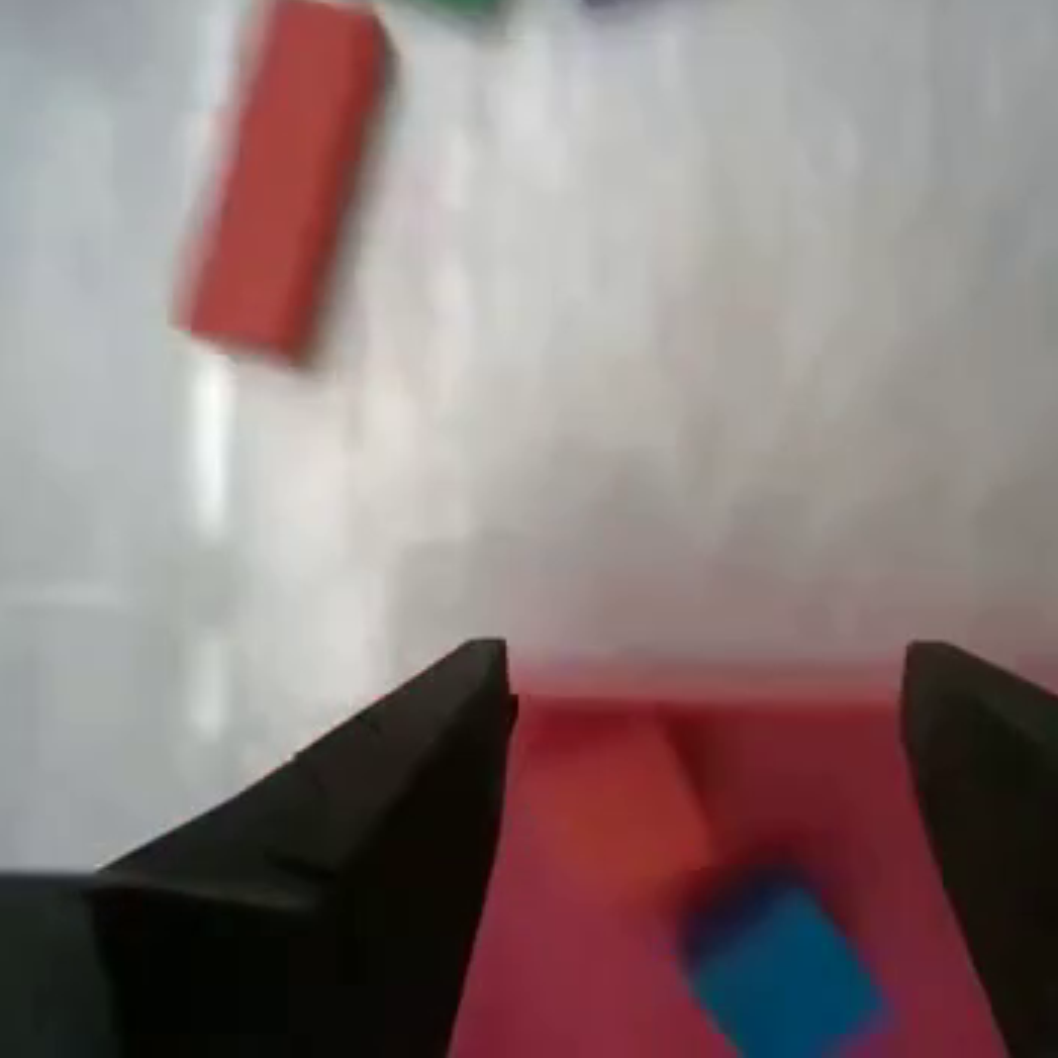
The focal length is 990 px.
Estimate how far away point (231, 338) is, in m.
0.207
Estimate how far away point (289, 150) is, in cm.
20.6
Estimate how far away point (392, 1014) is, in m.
0.071
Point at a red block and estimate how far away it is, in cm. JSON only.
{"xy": [313, 83], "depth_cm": 20.5}
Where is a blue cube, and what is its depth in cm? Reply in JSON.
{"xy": [783, 986], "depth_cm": 19.5}
